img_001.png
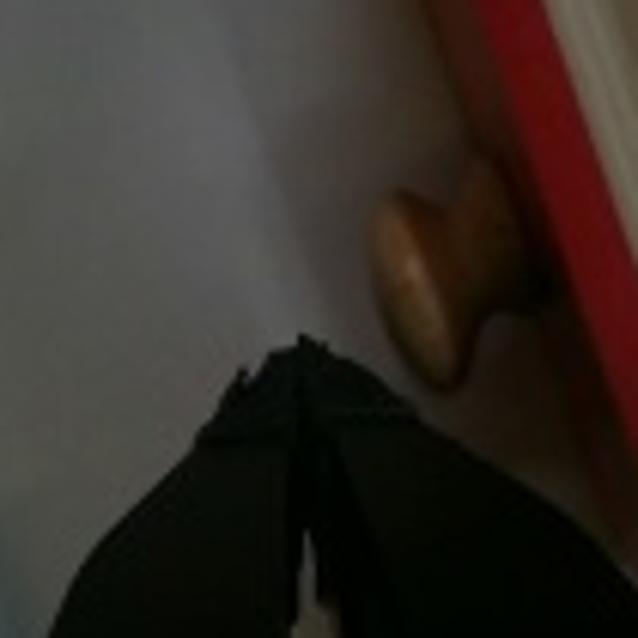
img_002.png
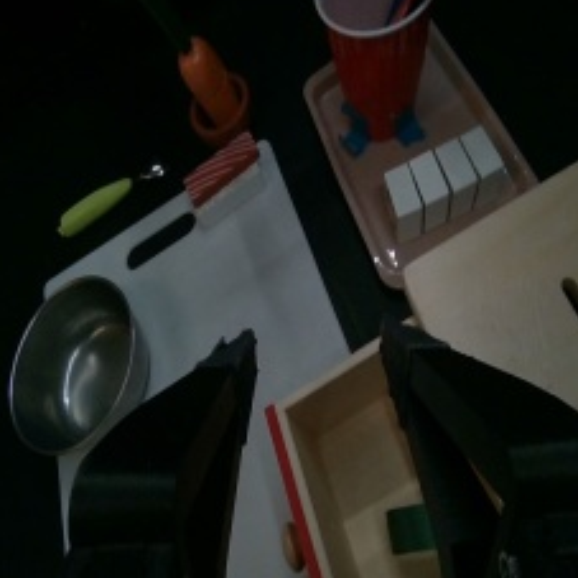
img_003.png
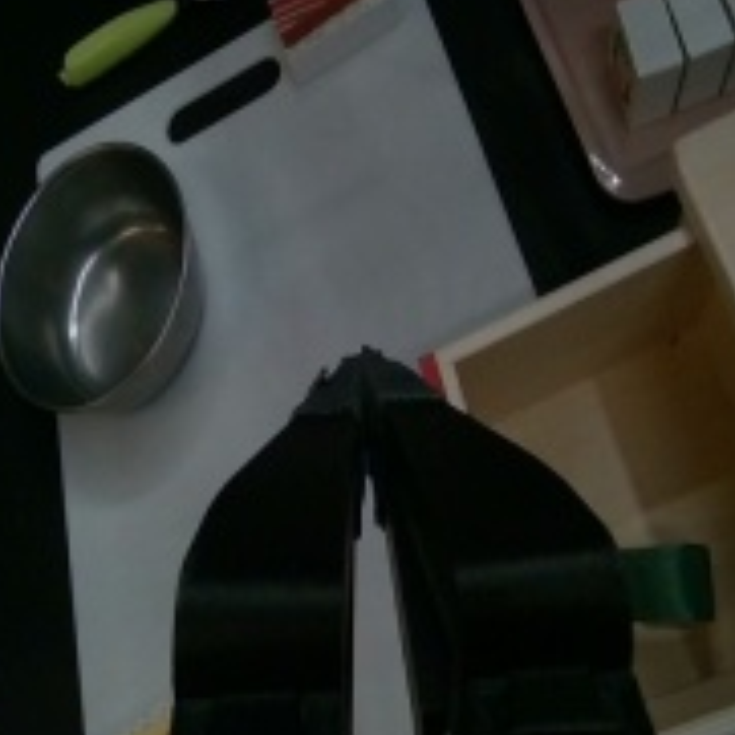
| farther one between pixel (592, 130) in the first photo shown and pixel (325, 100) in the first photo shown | Pixel (325, 100) in the first photo shown |
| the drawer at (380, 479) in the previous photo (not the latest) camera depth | 30.2 centimetres |
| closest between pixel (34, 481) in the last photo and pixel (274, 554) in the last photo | Pixel (274, 554) in the last photo |
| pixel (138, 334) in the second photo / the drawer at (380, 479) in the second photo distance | 23.3 centimetres |
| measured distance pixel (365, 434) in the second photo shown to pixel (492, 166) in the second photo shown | 20.0 centimetres |
